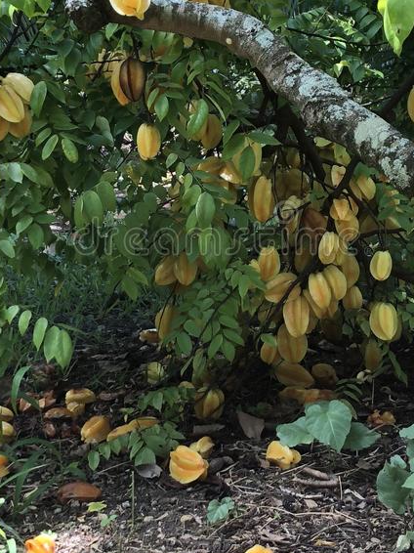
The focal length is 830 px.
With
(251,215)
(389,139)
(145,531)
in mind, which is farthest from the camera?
(251,215)

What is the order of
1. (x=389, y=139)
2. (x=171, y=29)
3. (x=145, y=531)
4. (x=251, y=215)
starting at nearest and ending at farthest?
(x=389, y=139) < (x=171, y=29) < (x=145, y=531) < (x=251, y=215)

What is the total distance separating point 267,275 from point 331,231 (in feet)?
0.86

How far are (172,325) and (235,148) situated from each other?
2.35 ft

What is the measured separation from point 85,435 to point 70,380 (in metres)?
0.63

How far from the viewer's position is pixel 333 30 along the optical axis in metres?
3.09

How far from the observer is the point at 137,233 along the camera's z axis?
2.41 metres

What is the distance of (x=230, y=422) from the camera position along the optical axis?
9.25 ft

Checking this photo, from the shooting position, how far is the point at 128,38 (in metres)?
2.24

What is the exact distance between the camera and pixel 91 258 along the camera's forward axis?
2.66 metres

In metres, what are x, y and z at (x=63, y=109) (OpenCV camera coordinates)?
(-0.40, -0.46, 2.29)

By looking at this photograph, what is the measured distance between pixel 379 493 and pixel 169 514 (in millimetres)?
584

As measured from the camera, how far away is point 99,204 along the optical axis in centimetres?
201

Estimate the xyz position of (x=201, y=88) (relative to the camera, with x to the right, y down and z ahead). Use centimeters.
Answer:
(-1, -51, 225)

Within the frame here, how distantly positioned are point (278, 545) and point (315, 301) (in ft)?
2.46

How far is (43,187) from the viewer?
2.35 meters

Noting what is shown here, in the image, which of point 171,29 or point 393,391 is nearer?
point 171,29

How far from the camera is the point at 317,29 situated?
3.13 meters

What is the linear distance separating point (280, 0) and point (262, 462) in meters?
1.42

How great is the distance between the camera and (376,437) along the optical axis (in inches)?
95.7

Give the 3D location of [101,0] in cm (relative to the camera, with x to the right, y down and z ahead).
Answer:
(-25, -64, 189)

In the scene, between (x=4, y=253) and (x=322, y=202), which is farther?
(x=322, y=202)

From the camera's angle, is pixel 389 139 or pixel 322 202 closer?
pixel 389 139
